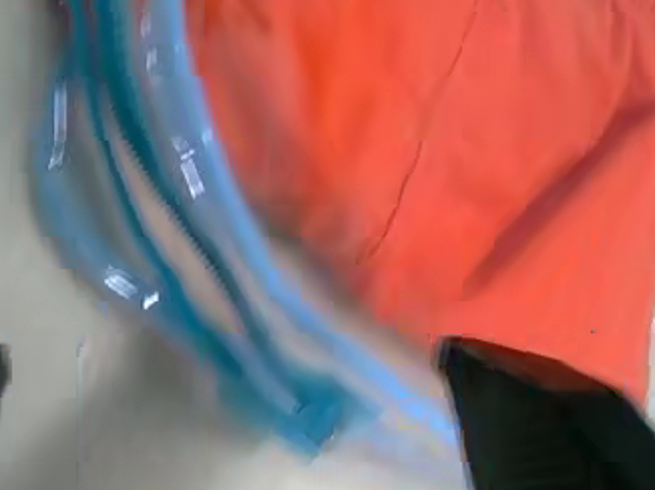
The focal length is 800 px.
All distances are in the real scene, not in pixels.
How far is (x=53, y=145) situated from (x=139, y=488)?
0.055 meters

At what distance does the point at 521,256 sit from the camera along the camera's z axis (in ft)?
0.561

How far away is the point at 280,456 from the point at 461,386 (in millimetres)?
44

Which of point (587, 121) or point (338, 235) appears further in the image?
point (587, 121)

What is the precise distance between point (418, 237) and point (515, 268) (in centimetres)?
2.8

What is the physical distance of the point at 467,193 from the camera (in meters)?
0.164

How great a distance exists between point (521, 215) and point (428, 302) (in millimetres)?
37

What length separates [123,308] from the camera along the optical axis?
12.2cm

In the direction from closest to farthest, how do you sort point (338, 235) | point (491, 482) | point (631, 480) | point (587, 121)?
1. point (631, 480)
2. point (491, 482)
3. point (338, 235)
4. point (587, 121)

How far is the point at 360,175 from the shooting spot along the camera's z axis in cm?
14.3

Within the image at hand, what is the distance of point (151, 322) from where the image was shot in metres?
0.124

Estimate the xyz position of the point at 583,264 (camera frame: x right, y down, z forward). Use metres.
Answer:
(0.055, 0.005, 0.183)

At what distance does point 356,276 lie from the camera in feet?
0.466

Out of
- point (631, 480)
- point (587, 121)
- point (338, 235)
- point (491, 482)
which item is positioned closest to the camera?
point (631, 480)

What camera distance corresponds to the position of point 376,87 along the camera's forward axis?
15.1 centimetres

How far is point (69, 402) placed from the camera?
0.112 m

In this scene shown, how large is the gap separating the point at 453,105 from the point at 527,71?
3.0 cm

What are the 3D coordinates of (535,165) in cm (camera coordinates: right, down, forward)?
(4.4, -1.7, 18.1)

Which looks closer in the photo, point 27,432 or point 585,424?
point 585,424

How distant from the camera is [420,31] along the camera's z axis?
0.164 m

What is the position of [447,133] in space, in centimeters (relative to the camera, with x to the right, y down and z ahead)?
(2.3, -2.2, 16.3)

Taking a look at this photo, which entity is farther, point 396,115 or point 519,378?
point 396,115

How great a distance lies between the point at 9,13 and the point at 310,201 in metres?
0.058
